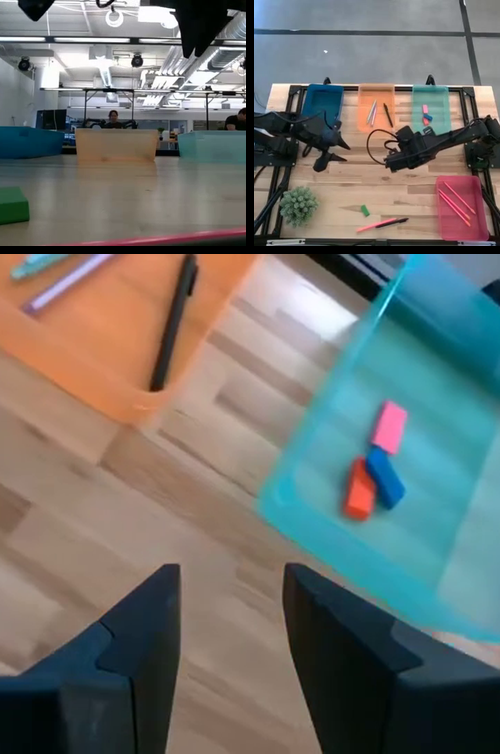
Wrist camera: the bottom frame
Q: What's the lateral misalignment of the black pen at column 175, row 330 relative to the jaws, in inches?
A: 1.1 inches to the left
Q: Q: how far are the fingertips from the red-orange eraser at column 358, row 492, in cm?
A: approx. 26.9 centimetres
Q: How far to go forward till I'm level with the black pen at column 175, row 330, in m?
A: approx. 0.268 metres
